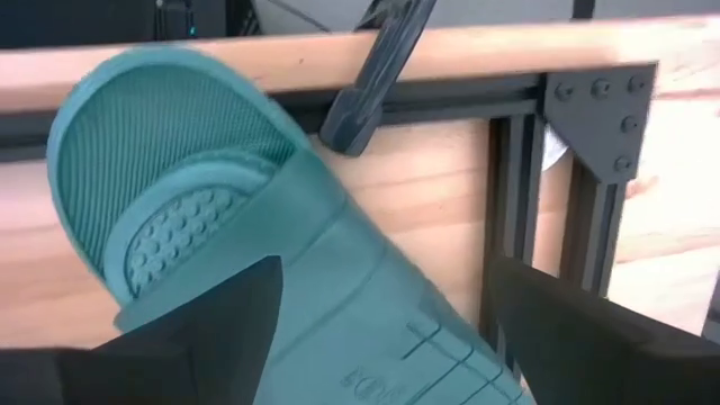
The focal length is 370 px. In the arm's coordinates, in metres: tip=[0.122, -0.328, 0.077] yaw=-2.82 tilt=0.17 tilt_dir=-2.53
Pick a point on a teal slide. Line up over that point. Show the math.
Teal slide: at (198, 190)
Where the gripper would land: (372, 226)
Error right in the picture ≈ -0.063 m
Error up in the picture ≈ 0.016 m
Picture right, in the arm's axes = (cos(yaw), sin(yaw)) = (cos(-2.82), sin(-2.82)) = (-0.949, -0.316)
Picture up, in the arm's axes = (-sin(yaw), cos(yaw)) = (0.316, -0.949)
Move = error right × picture right + error up × picture up = -0.063 × (-0.949, -0.316) + 0.016 × (0.316, -0.949) = (0.065, 0.005) m
Goal = tip + move = (0.122, -0.328) + (0.065, 0.005) = (0.187, -0.323) m
Length of the move = √(0.065² + 0.005²) = 0.065 m
Lined up before the move (within 0.02 m)? 0.065 ≥ 0.02, so no
